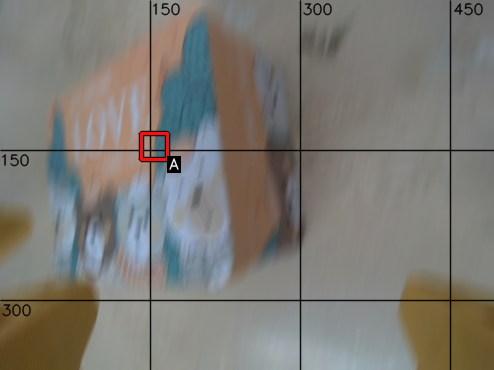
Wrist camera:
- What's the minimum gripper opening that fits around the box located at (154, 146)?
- 12.5 cm.
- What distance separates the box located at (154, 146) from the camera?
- 15.1 cm.
